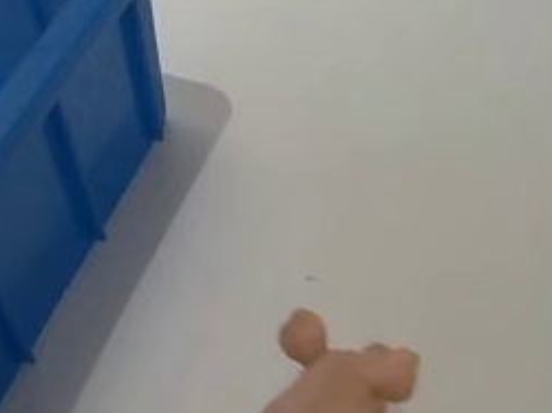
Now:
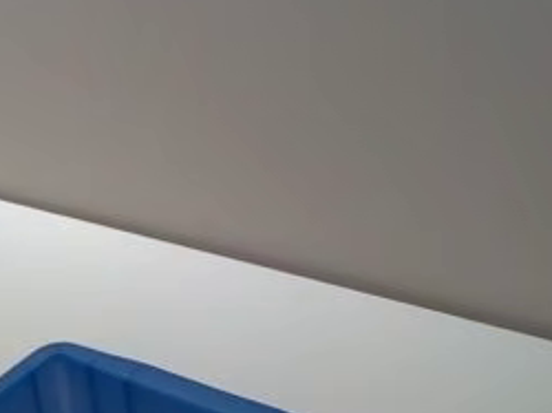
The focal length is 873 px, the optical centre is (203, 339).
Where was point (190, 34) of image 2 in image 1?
out of view
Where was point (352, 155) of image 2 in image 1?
out of view
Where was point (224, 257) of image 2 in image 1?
out of view
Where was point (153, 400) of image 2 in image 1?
out of view
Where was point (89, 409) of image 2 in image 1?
out of view
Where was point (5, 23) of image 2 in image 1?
out of view
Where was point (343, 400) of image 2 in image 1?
out of view
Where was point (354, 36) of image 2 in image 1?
out of view
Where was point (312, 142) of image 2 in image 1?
out of view
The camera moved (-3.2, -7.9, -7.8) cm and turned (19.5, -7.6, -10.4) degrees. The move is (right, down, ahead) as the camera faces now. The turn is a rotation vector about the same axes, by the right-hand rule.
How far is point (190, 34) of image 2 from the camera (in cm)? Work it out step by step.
Same point in image 1: out of view, so can't triangulate
Depth ≈ 57.2 cm
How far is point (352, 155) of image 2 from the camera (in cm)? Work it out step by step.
Same point in image 1: out of view, so can't triangulate
Depth ≈ 55.2 cm
